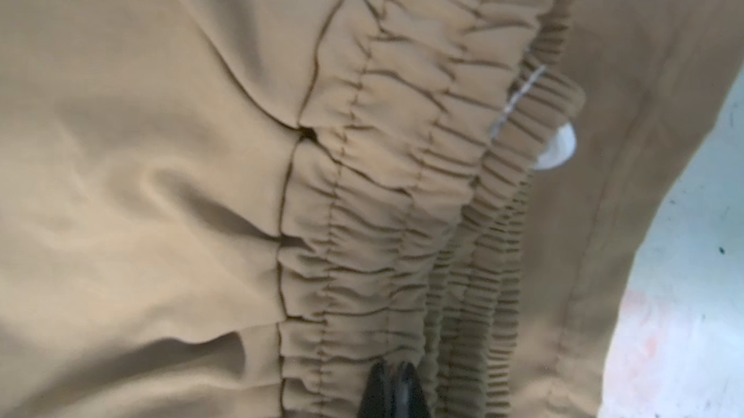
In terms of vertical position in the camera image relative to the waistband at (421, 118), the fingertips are further down.
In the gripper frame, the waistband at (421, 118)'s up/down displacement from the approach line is 0.055 metres up.
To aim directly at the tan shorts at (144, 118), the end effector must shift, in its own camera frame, up.
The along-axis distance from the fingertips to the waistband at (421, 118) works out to 0.033 metres.
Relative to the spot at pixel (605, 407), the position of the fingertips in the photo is higher.
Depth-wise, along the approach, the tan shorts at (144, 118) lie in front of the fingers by 0.037 metres.
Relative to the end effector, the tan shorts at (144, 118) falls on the left.
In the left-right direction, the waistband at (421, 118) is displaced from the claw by 0.011 metres right.
